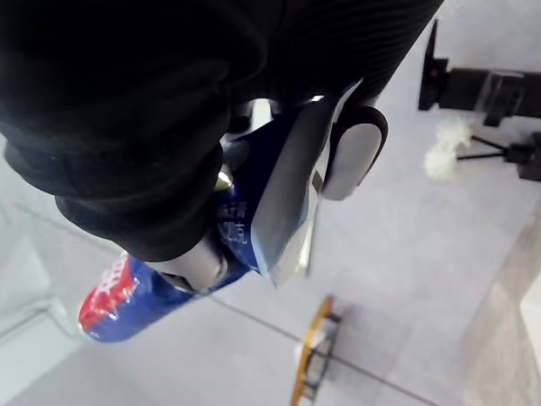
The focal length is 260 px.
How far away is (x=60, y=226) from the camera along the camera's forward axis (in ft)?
3.782

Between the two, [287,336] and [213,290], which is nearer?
[213,290]

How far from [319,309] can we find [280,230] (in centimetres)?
58.8

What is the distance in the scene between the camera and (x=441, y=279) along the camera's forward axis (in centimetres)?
48.0

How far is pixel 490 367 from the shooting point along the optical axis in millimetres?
339

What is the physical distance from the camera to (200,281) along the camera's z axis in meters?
0.101

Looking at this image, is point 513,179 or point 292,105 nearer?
point 292,105

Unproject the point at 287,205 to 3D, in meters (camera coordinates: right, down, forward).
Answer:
(0.006, 0.001, 0.089)

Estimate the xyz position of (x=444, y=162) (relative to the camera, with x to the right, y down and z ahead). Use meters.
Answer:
(0.265, -0.061, 0.414)

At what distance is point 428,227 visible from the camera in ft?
1.511

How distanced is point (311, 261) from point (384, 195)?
0.224m

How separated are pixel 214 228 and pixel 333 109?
0.058m

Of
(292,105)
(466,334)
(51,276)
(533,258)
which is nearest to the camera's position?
(292,105)

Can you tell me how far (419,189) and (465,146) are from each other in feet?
0.285

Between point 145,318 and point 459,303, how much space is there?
0.545m

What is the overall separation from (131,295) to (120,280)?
0.039 feet

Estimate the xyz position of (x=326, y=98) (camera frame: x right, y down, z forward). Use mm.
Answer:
(18, -34, 87)

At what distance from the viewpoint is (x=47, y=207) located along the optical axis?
1.146 meters

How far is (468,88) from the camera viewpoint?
34.5 cm

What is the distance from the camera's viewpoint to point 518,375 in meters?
0.271

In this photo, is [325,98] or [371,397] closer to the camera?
[325,98]

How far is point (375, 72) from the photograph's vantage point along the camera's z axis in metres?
0.083

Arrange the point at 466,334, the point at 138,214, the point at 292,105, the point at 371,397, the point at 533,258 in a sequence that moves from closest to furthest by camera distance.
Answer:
the point at 138,214
the point at 292,105
the point at 533,258
the point at 466,334
the point at 371,397
